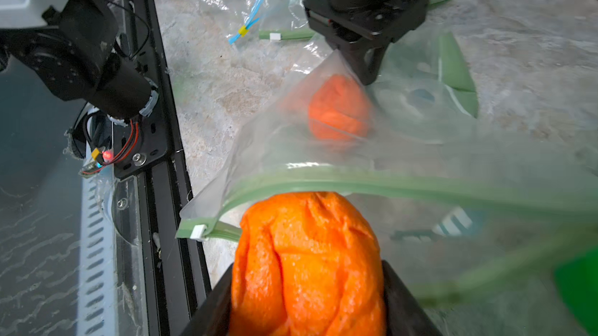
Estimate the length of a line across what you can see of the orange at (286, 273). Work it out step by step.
True size ~ 4.4 cm
Opposite edges: (232, 273), (382, 273)
Apparent size = 382 - 232 = 150 px
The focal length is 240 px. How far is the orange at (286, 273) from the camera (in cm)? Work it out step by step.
Depth = focal length * true size / apparent size = 240 * 4.4 / 150 = 7.0 cm
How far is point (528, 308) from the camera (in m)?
0.184
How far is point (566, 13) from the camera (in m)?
0.294
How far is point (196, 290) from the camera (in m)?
0.228
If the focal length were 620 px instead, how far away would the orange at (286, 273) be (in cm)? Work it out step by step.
Depth = focal length * true size / apparent size = 620 * 4.4 / 150 = 18.2 cm
